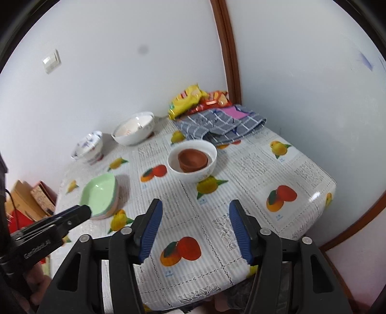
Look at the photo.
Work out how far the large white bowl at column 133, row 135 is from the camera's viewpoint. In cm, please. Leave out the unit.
50.5
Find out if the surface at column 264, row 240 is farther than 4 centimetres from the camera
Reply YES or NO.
YES
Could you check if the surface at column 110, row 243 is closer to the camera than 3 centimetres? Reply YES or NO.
NO
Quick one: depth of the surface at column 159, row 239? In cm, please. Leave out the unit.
28.0
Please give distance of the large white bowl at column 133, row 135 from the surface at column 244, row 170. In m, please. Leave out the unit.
0.396
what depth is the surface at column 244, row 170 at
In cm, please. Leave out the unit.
36.9
